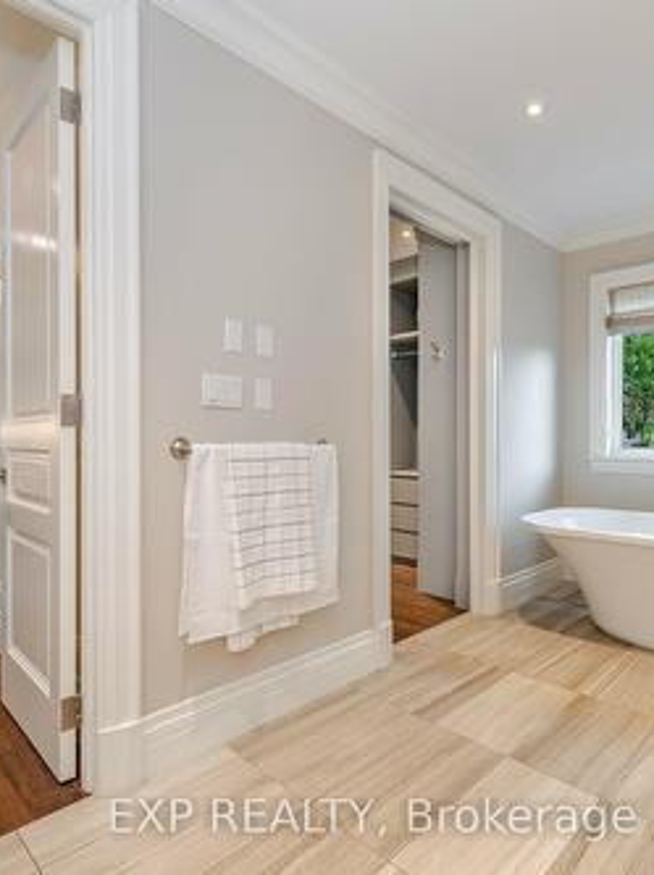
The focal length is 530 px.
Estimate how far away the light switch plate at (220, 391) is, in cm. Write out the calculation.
Endpoints: (200, 390), (244, 390)
Physical size ≈ 14.7 cm
Apparent size = 244 − 200 = 44 px
Depth = focal length × physical size / apparent size = 530 × 14.7 / 44 = 177.1 cm
